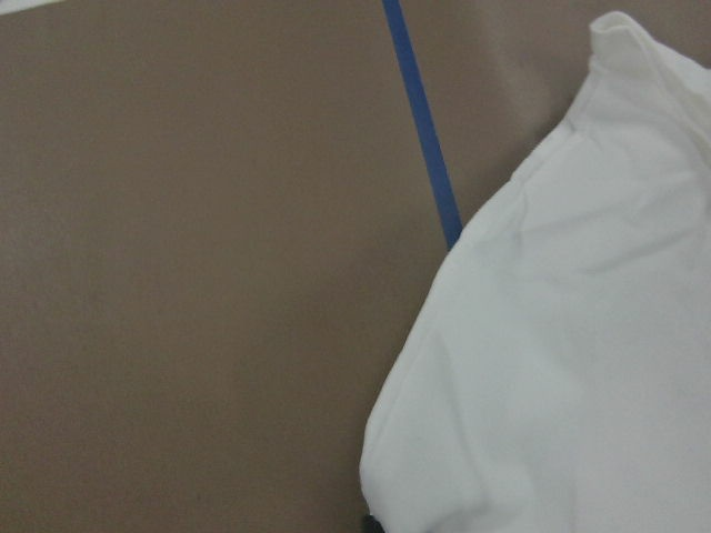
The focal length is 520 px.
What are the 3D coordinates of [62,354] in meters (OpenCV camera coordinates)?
(-0.151, 0.044, 0.265)

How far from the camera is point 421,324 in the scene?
24.6 cm

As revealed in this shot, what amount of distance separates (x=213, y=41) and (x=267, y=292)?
0.177 m

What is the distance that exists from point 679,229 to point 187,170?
0.263 metres

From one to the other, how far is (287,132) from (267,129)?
0.013 meters

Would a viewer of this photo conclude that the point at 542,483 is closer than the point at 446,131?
Yes

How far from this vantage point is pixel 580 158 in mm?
271

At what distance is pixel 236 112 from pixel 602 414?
25.5 cm

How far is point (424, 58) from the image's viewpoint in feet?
1.016

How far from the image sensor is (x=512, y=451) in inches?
8.98

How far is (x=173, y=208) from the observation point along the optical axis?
290 millimetres

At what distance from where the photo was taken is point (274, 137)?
301 millimetres

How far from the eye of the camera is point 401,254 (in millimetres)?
266

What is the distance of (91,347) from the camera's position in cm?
26.6

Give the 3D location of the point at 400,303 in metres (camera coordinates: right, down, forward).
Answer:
(0.022, 0.017, 0.257)

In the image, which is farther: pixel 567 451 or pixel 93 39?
pixel 93 39

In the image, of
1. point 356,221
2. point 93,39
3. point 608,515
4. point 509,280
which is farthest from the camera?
point 93,39

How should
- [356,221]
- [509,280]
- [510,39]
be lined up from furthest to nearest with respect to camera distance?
[510,39] > [356,221] > [509,280]

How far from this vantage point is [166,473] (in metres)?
0.240

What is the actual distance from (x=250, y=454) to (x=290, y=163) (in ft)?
0.511

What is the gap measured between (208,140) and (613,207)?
0.225 m

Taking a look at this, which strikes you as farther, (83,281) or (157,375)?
(83,281)

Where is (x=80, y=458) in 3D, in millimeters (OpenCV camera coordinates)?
(-132, 90, 246)
